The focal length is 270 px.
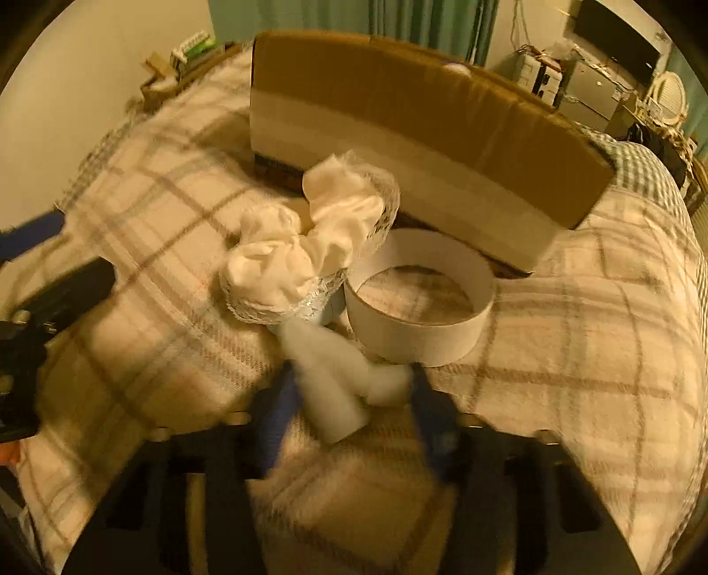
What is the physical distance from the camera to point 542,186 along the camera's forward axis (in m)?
0.102

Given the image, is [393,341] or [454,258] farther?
[454,258]

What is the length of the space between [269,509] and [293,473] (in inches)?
0.73

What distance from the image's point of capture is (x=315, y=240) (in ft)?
0.381

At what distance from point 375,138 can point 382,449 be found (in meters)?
0.143

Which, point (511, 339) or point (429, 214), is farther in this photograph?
point (429, 214)

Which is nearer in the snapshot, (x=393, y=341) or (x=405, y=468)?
(x=405, y=468)

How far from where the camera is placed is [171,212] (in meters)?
0.131

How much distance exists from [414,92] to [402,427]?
0.146 metres

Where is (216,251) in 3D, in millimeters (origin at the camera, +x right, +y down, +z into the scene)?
(-75, -24, 135)

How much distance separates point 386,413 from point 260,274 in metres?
0.078

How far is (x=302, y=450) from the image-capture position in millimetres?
96

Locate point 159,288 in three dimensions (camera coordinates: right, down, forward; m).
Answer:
(-0.101, -0.004, 0.115)

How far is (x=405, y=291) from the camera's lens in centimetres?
16.1

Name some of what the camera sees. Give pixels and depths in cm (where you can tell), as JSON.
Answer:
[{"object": "bent white foam tube", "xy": [336, 381], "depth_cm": 10.8}, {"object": "white round ring", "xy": [421, 301]}]

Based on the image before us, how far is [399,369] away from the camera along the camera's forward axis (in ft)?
0.364

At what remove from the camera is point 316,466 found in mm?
89

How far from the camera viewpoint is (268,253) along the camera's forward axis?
0.111m
